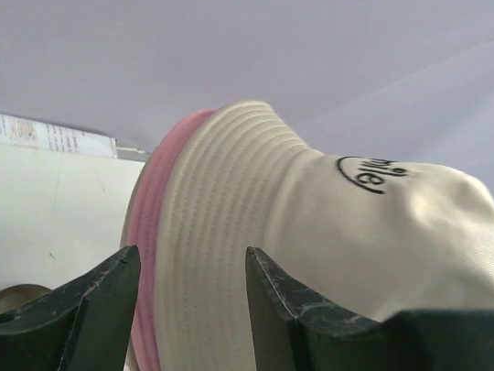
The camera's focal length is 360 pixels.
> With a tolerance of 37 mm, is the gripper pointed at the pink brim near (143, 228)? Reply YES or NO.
NO
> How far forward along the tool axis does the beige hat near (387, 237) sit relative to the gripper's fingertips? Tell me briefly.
Roughly 18 mm ahead of the tips.
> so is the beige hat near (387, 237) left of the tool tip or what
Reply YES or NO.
NO
